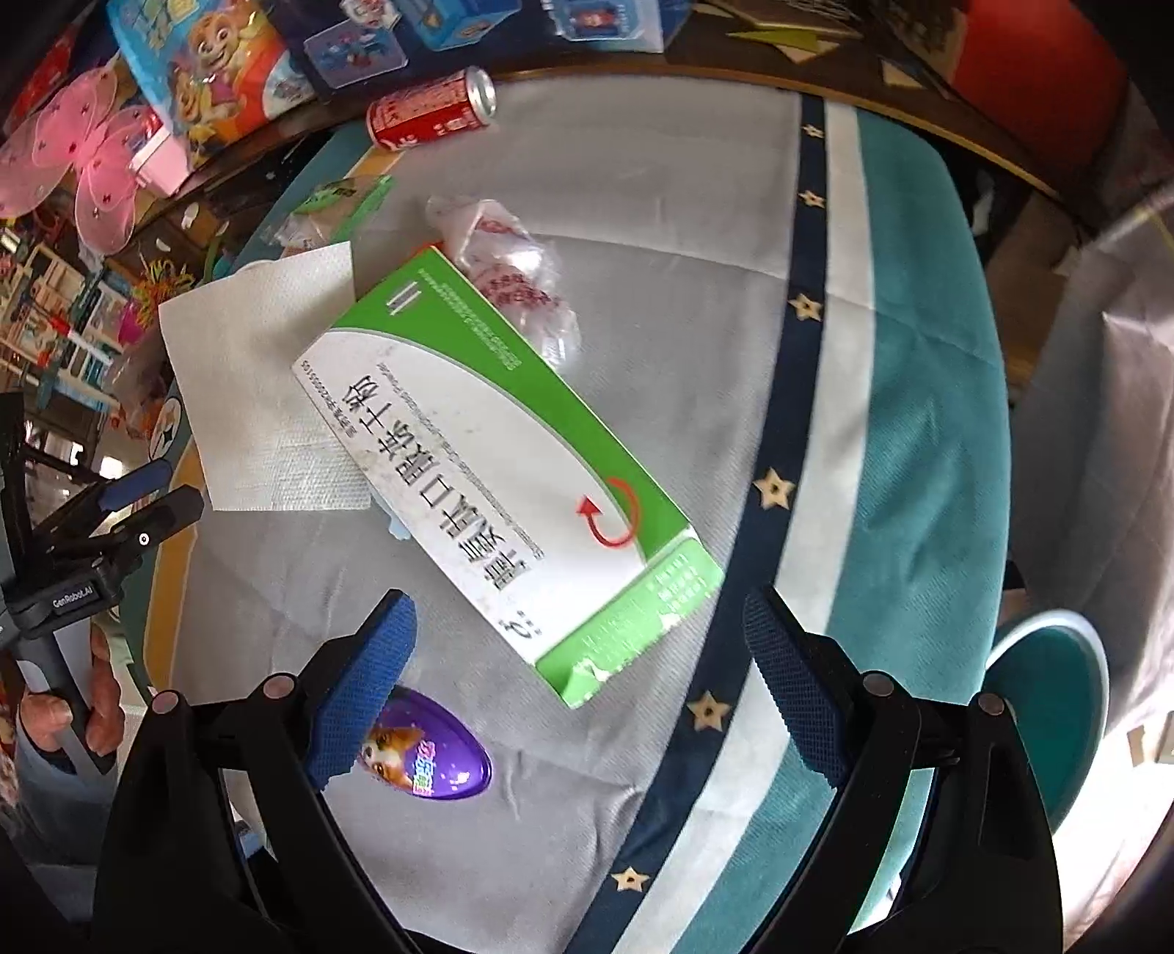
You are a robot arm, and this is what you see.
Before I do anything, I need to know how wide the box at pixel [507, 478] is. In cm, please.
About 7.0 cm.
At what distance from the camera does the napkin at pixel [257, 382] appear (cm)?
About 19.1 cm.
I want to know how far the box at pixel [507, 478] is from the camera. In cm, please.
About 13.9 cm.
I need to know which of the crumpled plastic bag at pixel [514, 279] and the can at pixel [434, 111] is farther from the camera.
The can.
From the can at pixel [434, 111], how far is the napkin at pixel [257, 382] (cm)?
About 23.6 cm.
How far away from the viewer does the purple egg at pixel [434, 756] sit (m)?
About 0.146 m.
